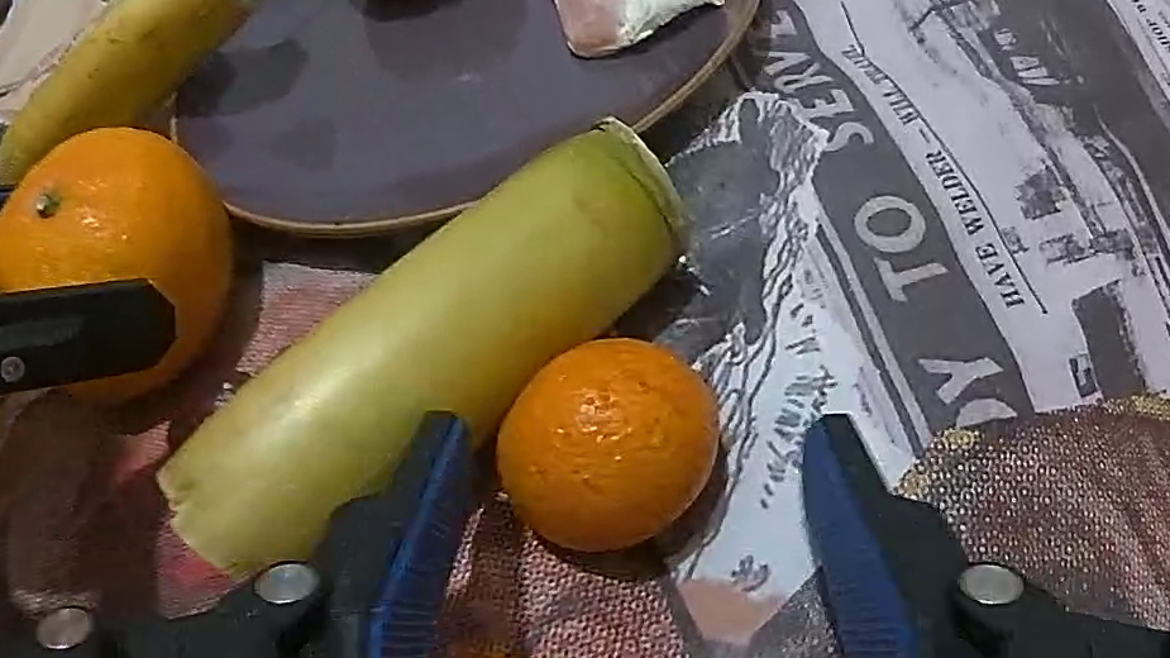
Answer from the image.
Query: To carry something from the big orange located at <114, 261> over to the small orange located at <607, 444>, which direction in the camera image does the arm travel, left or right?
Result: right
Query: If the image were rotated 180 degrees in its own plane, which side of the small orange located at <607, 444> would the big orange located at <114, 261> be on, left or right?
Result: right
